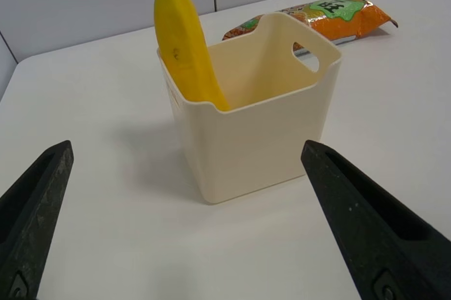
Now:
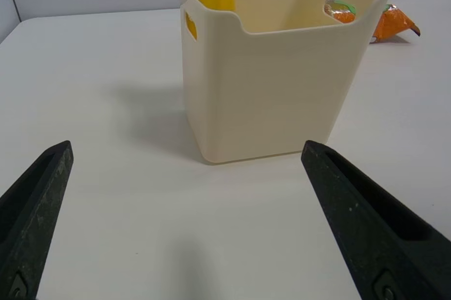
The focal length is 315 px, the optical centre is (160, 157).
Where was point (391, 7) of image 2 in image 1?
[366, 3]
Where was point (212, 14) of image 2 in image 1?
[190, 105]
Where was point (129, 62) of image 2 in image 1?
[125, 97]
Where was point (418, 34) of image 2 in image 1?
[397, 26]
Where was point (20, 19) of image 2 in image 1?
[16, 61]
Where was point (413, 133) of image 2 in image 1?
[393, 143]
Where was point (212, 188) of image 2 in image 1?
[214, 229]
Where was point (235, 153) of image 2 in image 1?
[231, 193]
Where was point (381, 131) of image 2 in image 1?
[363, 145]
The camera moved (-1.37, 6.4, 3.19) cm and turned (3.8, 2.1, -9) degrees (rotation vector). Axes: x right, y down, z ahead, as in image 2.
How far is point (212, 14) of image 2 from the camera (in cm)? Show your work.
Match in image 1: (190, 105)
Lens distortion: small
Corrected for the turn = (190, 105) rotated by (-3.8, -2.1, 9) degrees = (184, 131)
Disparity in y = 131 - 14 = 117 px
Pixels from centre = 131 - 157 = -26 px
Depth = (focal length · move down - pixels from centre · move ahead) / disparity = (315 · 6.4 - (-26) · 3.19) / 117 = (2016 - (-82.94)) / 117 = 2098.94 / 117 = 17.9 cm
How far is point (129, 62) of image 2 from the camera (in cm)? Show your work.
Match in image 1: (125, 97)
Lens distortion: small
Corrected for the turn = (125, 97) rotated by (-3.8, -2.1, 9) degrees = (122, 113)
Disparity in y = 113 - 62 = 51 px
Pixels from centre = 113 - 157 = -44 px
Depth = (focal length · move down - pixels from centre · move ahead) / disparity = (315 · 6.4 - (-44) · 3.19) / 51 = (2016 - (-140.36)) / 51 = 2156.36 / 51 = 42.3 cm
